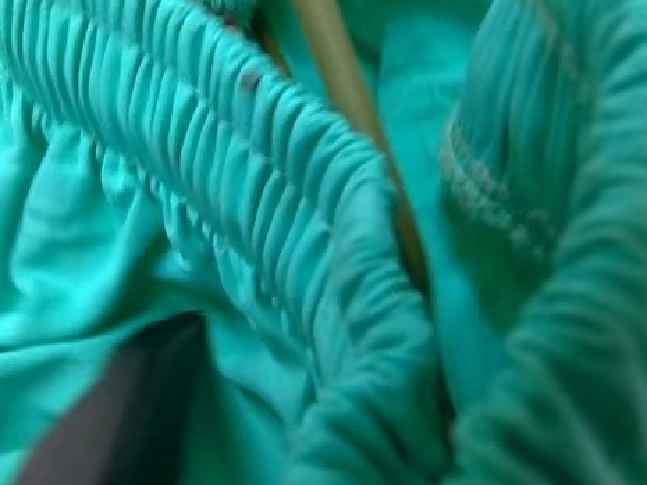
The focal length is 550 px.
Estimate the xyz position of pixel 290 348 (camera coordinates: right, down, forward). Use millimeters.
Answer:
(-5, 15, 80)

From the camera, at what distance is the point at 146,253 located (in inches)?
3.52

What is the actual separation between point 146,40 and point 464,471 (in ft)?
0.235

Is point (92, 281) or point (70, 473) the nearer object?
point (70, 473)

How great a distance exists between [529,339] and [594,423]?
12 millimetres

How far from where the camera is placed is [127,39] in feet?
0.262

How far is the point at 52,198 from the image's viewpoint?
0.091 meters

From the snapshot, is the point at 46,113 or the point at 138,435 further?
the point at 46,113

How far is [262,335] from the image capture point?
0.277 ft

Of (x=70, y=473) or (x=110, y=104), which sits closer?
(x=70, y=473)

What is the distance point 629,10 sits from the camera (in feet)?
0.260

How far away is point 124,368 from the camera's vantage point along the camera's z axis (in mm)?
74

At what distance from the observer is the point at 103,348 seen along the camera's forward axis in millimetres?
89

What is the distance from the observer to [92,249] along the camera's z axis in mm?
91

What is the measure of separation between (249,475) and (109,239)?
4.6 centimetres

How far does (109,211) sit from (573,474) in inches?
3.07

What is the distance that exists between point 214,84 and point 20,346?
5.4 cm

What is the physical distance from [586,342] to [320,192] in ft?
0.122

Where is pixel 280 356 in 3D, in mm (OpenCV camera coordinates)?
(-6, 17, 83)

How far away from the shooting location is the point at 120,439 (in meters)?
0.065

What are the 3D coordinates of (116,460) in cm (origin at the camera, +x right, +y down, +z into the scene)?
(-2.5, 2.6, 6.3)
